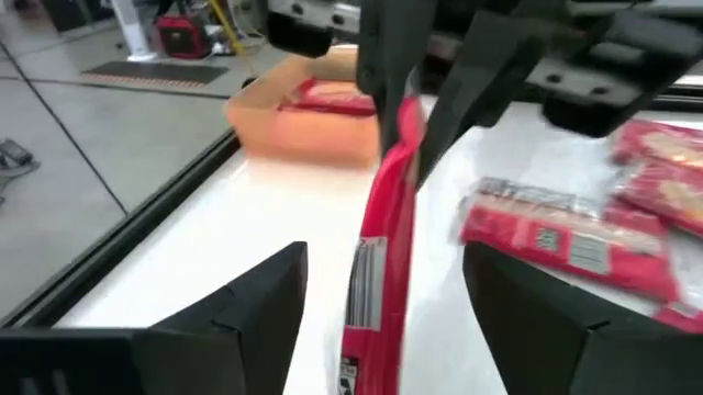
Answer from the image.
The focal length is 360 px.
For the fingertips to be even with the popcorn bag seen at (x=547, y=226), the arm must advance 18.7 centimeters.
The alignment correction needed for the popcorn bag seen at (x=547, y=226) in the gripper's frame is 15.8 centimeters right and 7.1 centimeters down.
